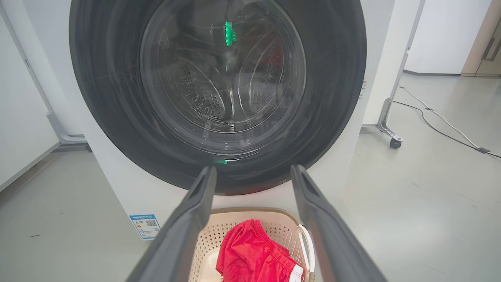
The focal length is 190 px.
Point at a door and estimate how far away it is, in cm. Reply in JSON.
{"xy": [332, 97], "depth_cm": 33.0}
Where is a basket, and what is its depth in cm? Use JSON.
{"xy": [213, 234], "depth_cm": 49.8}
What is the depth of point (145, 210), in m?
0.48
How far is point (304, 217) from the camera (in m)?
0.08
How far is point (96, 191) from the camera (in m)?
0.73
